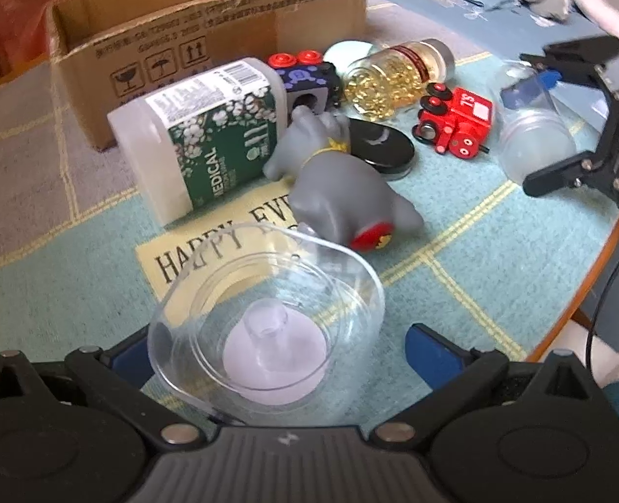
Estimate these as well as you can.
At which pixel can you see the black lid, and how far away, in inches?
Answer:
[383, 143], 8.1 inches
From where this photo was taken, how far away is the grey toy animal?
Answer:
about 5.7 inches
Give a pixel on the open cardboard box, and its distance along the optical axis in inches.
Answer:
[204, 38], 8.0 inches
Seen from the camera, which is farther off, the white bottle or the surface at [290, 102]?
Answer:
the surface at [290, 102]
